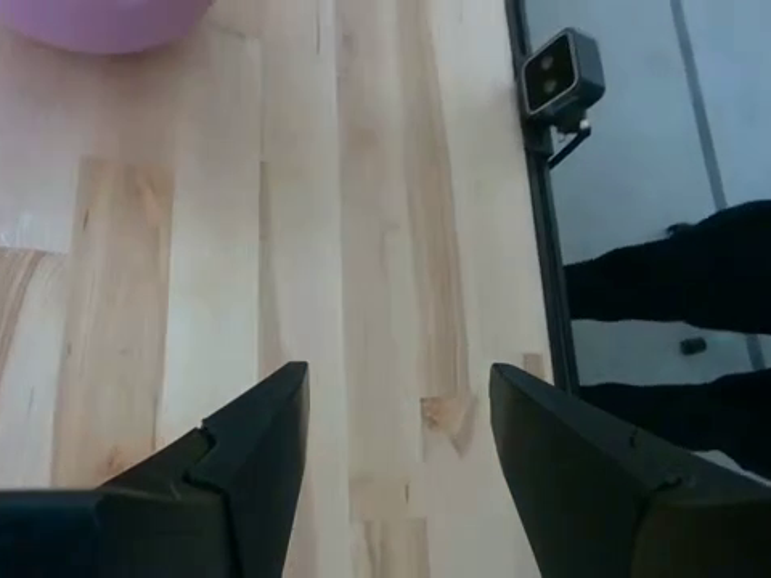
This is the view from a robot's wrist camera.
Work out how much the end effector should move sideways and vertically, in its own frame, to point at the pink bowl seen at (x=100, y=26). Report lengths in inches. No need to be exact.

The gripper should go 4in left and 3in up.

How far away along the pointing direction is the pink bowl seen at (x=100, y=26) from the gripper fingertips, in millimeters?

About 134mm.

